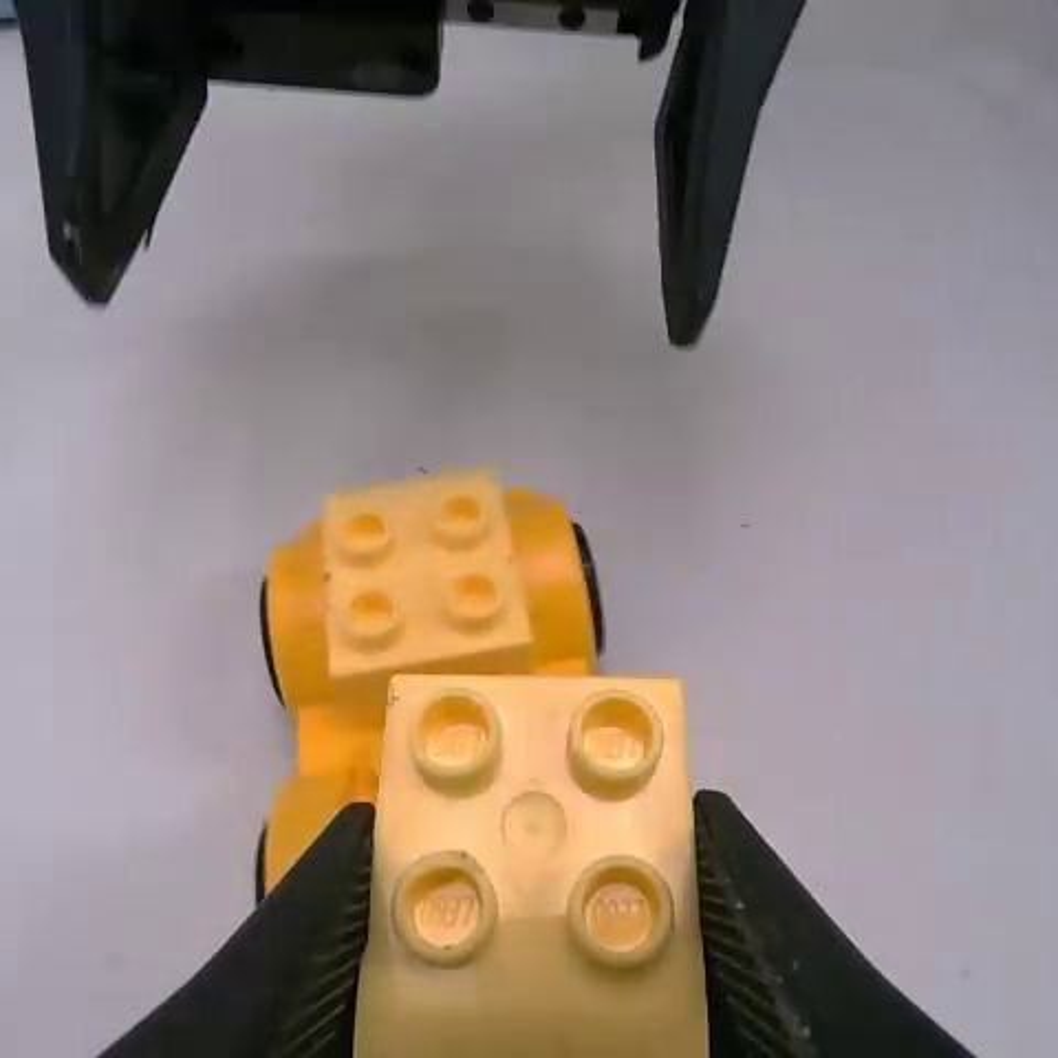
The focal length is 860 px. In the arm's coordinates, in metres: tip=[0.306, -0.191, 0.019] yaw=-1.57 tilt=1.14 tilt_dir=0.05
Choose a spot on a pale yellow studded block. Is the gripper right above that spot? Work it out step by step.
Pale yellow studded block: at (534, 909)
Going straight down, the gripper lands at: (534, 849)
Offset right in the picture ~ 0.001 m
Offset up in the picture ~ -0.009 m
Picture right, in the arm's axes = (cos(yaw), sin(yaw)) = (cos(-1.57), sin(-1.57)) = (0.001, -1.000)
Picture up, in the arm's axes = (-sin(yaw), cos(yaw)) = (1.000, 0.001)
Move = offset right * picture right + offset up * picture up = 0.001 * (0.001, -1.000) + (-0.009) * (1.000, 0.001) = (-0.009, -0.001) m
Goal = tip + move = (0.306, -0.191) + (-0.009, -0.001) = (0.297, -0.192) m
Distance to move = sqrt((-0.009)**2 + (-0.001)**2) = 0.009 m
Lined up (within 0.02 m)? 0.009 < 0.02, so yes
